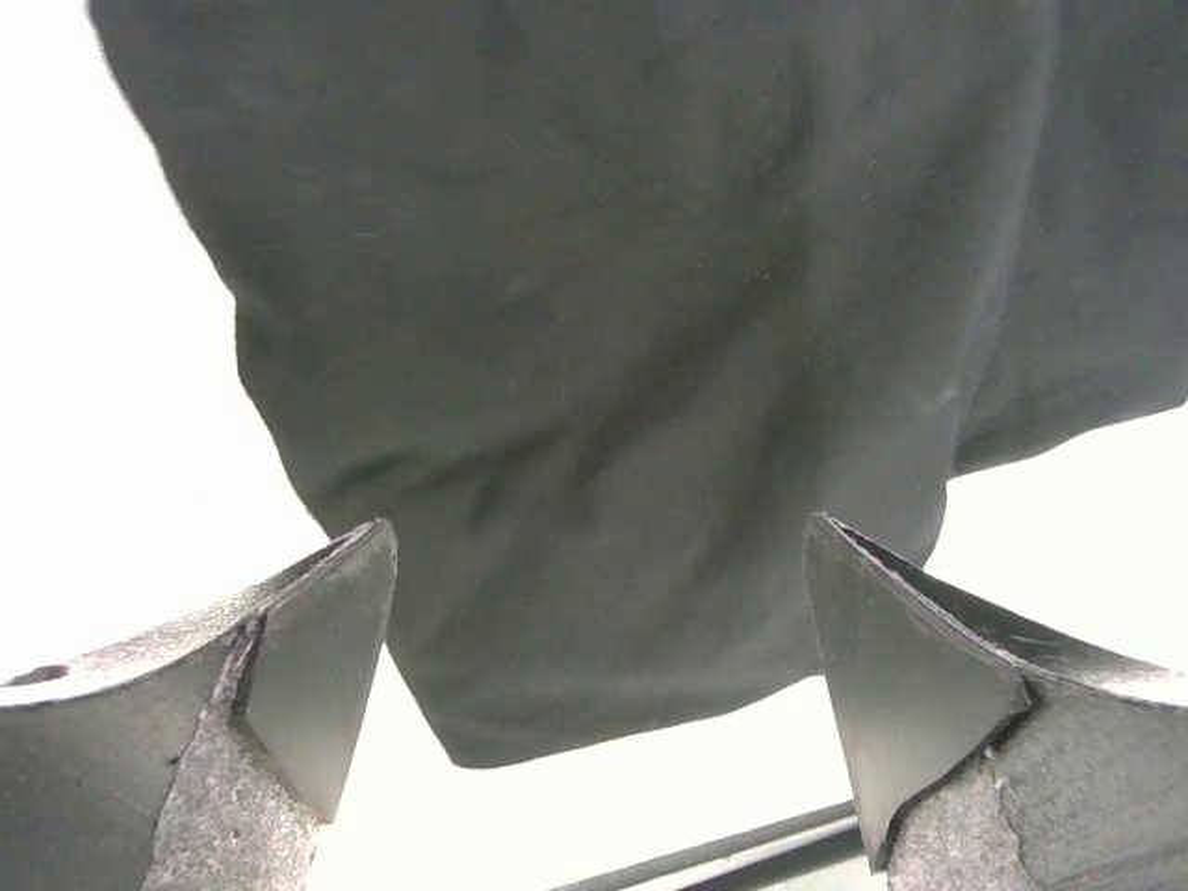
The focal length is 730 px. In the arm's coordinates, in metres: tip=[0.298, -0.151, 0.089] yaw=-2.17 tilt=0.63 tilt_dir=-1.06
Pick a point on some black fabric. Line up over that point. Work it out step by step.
Black fabric: pixel (620, 286)
Where the gripper would land: (525, 438)
Gap right in the image ≈ 0.029 m
Gap up in the image ≈ 0.042 m
Image right, in the arm's axes = (cos(yaw), sin(yaw)) = (cos(-2.17), sin(-2.17)) = (-0.564, -0.826)
Image up, in the arm's axes = (-sin(yaw), cos(yaw)) = (0.826, -0.564)
Move = gap right · image right + gap up · image up = 0.029 · (-0.564, -0.826) + 0.042 · (0.826, -0.564) = (0.018, -0.048) m
New position = tip + move = (0.298, -0.151) + (0.018, -0.048) = (0.316, -0.199) m
Distance to move = √(0.018² + (-0.048)²) = 0.051 m
Already lined up (within 0.02 m)? 0.051 ≥ 0.02, so no
